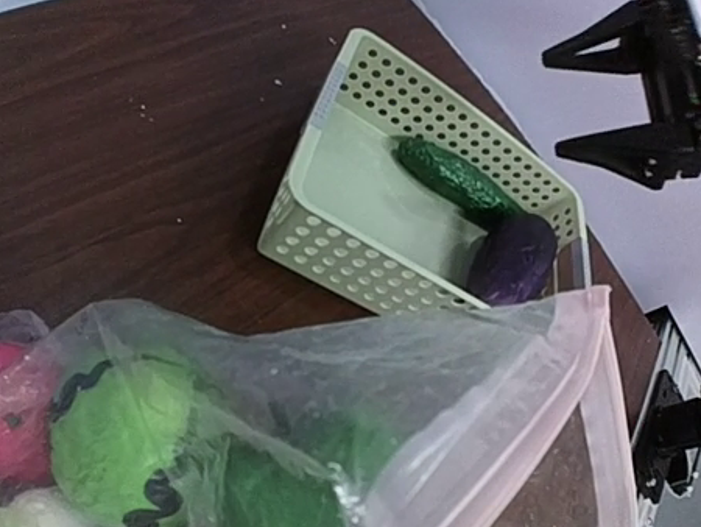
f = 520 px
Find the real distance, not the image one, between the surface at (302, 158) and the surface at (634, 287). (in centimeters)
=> 62.4
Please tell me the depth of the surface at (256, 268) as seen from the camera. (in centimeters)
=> 37.1
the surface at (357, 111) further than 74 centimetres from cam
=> No
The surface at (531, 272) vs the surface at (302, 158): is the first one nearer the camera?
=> No
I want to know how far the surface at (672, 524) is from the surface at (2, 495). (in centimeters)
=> 69.0
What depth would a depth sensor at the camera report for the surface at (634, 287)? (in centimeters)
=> 72.5
